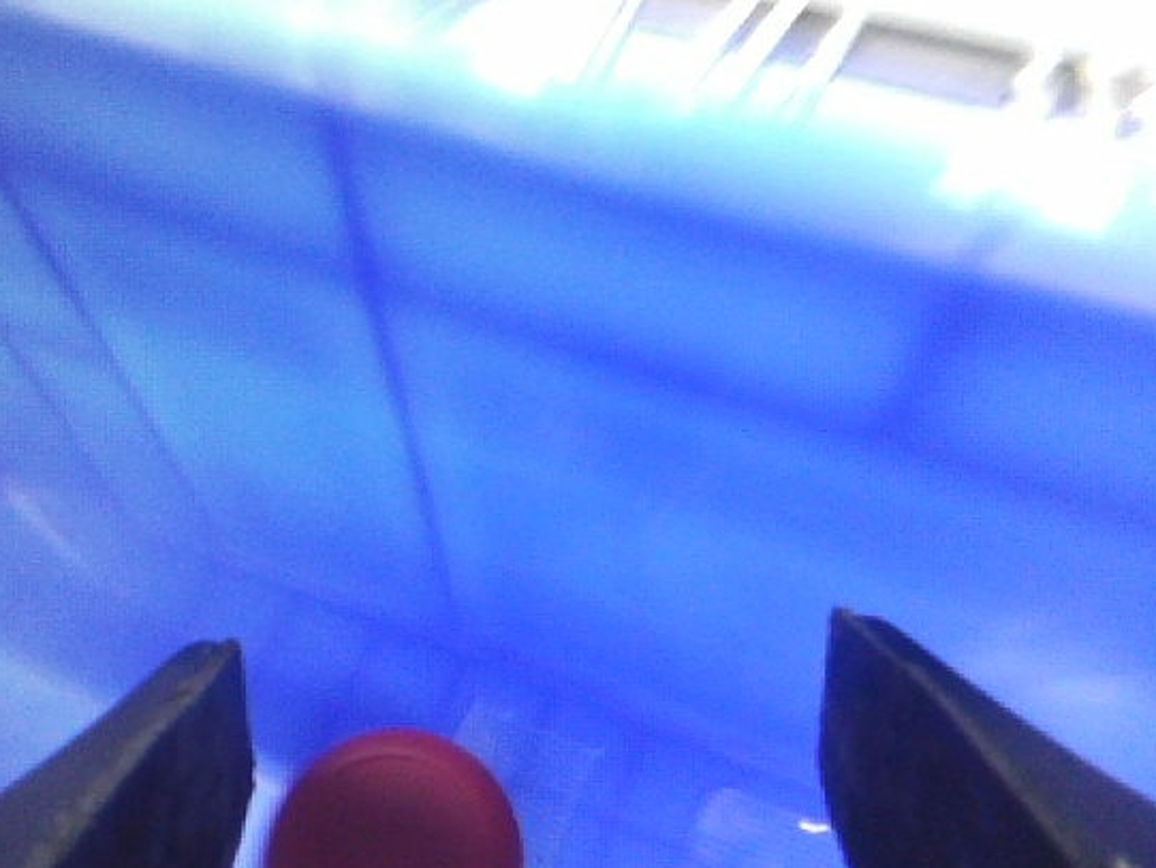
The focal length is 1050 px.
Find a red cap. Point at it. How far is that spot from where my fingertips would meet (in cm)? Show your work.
Where the fingertips would meet: at (539, 709), depth: about 11.7 cm
Red cap: at (394, 841), depth: about 15.9 cm
Ahead = object depth - fingertip depth = 15.9 - 11.7 = 4.2 cm
Right of the fingertips: about -2.1 cm
Down from the fingertips: about 3.1 cm
Distance = sqrt(ahead^2 + right^2 + down^2) = sqrt(4.2^2 + (-2.1)^2 + 3.1^2) = 5.6 cm
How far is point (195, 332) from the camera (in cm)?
18.2
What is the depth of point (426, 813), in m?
0.16
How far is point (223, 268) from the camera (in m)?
0.16
